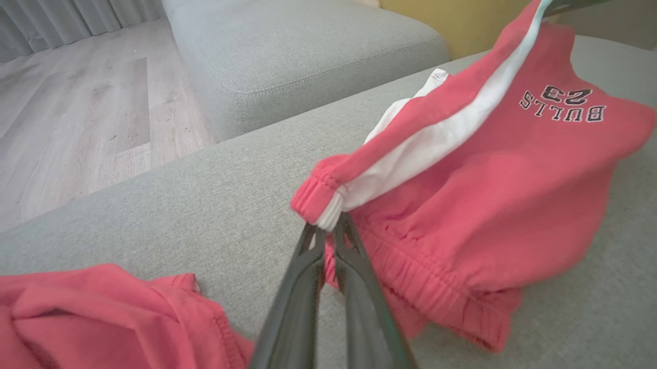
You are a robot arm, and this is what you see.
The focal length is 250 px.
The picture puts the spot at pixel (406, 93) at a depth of 30.9 centimeters.
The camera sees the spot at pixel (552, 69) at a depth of 21.5 centimeters.
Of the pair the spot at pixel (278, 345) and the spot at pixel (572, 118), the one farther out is the spot at pixel (572, 118).
